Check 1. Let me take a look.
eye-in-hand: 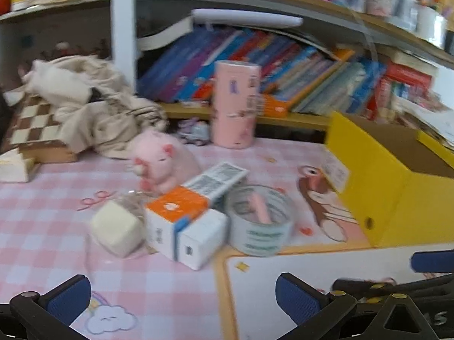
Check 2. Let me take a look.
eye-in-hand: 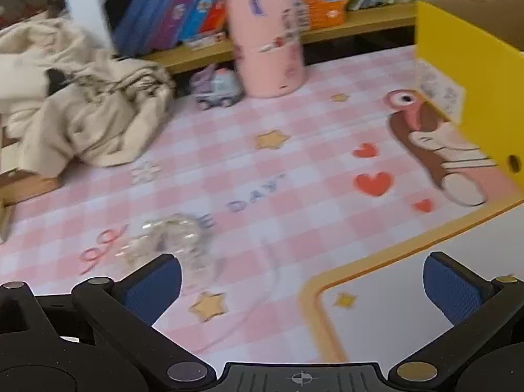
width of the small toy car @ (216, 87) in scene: 0.060 meters
